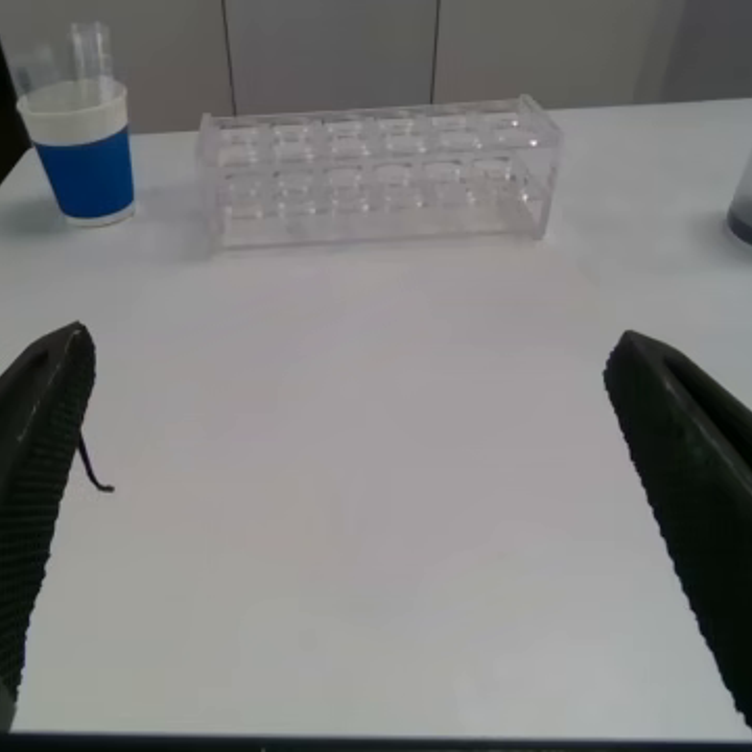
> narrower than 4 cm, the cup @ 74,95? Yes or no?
no
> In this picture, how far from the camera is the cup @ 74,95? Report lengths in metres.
0.493 m
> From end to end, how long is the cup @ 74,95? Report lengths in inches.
4.8 in
